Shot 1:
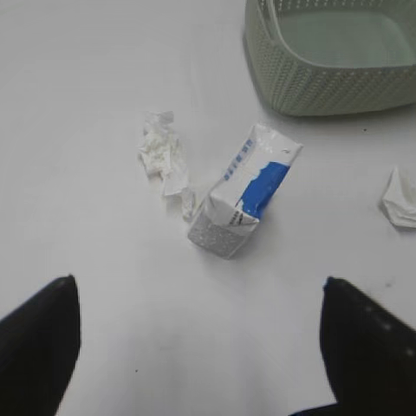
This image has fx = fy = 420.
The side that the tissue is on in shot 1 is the right.
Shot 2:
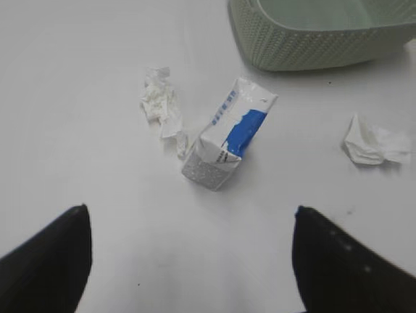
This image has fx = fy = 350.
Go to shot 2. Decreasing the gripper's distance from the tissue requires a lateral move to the right.
